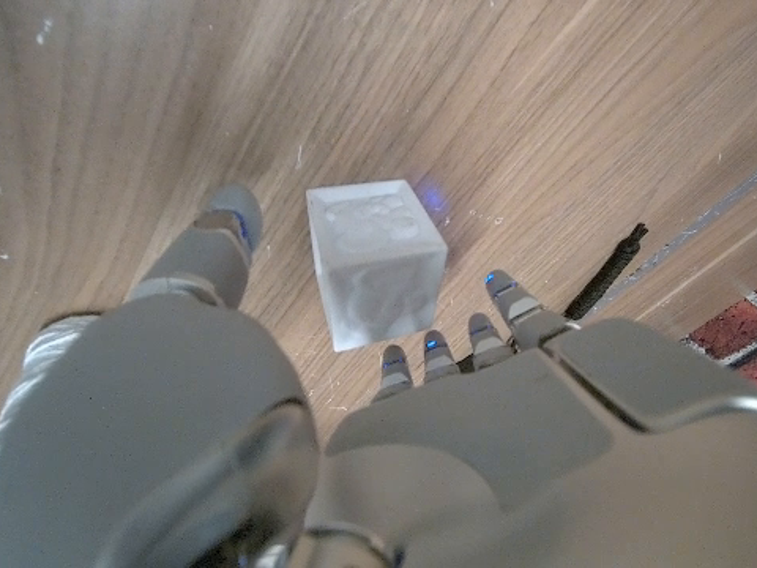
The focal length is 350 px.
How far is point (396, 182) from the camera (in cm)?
17.4
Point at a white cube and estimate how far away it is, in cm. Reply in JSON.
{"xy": [379, 250], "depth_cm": 14.0}
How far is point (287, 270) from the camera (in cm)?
19.4
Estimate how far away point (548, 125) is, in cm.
18.4
